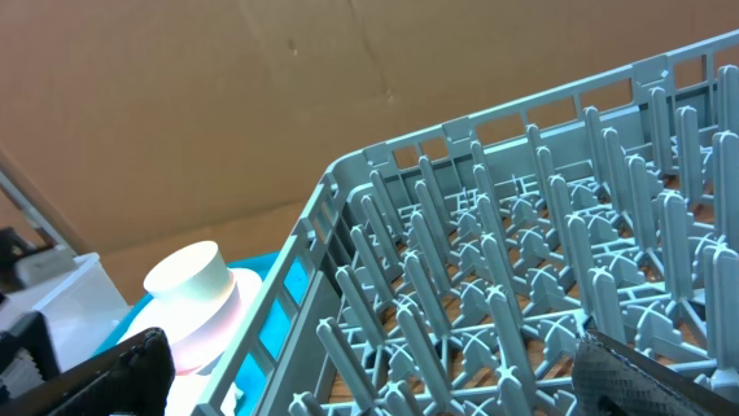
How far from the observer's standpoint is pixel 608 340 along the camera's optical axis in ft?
0.280

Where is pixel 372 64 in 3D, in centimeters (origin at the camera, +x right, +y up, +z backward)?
(0.5, 19.5, -56.5)

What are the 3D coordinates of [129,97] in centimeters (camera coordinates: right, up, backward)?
(-40.0, 18.4, -69.3)

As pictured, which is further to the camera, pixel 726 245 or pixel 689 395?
pixel 726 245

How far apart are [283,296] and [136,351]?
0.240 meters

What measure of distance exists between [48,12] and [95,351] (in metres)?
0.526

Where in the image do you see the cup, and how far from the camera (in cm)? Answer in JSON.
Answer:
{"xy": [188, 284], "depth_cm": 38.9}

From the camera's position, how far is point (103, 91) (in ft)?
2.299

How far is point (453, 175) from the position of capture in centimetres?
45.9

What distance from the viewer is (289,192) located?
71.7 centimetres

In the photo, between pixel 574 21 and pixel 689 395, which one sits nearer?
pixel 689 395

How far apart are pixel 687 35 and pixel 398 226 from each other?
1.287 ft

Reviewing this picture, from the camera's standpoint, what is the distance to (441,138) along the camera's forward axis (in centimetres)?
48.1

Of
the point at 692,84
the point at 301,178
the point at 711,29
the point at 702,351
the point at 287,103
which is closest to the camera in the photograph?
the point at 702,351

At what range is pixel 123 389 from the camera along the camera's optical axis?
79 millimetres

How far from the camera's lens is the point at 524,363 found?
245 mm

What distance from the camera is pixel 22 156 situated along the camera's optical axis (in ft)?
2.778

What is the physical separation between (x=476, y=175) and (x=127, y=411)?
316 millimetres
